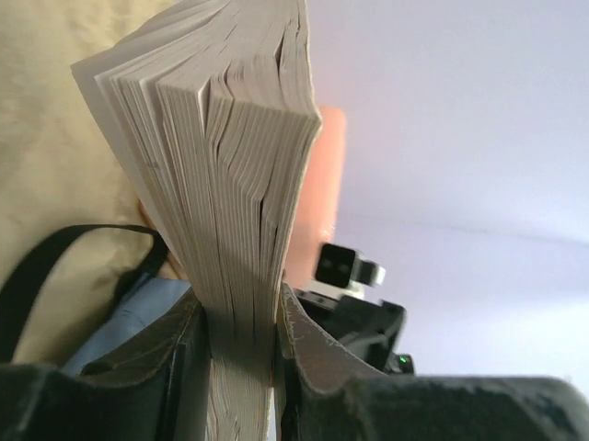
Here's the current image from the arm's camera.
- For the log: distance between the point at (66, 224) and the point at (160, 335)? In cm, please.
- 28cm
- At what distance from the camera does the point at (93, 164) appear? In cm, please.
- 34cm
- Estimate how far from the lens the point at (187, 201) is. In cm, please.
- 9cm
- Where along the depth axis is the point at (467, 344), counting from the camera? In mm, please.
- 937mm
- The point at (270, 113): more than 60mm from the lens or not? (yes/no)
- Yes
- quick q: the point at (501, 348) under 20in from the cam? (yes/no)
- No
